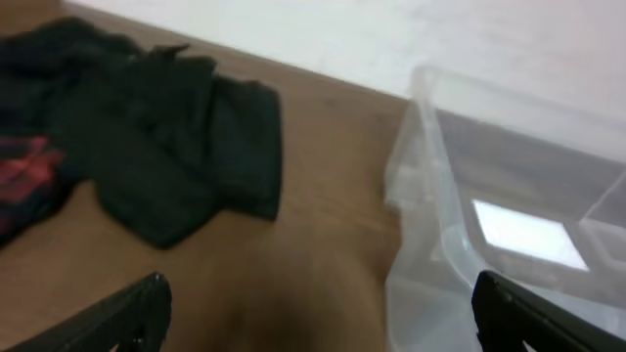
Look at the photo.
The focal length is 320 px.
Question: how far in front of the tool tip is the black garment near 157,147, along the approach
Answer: 19.6 centimeters

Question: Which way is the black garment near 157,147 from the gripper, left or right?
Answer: Left

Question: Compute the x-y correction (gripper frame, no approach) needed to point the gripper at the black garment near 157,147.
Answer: 14.1 centimeters to the left; 2.9 centimeters down

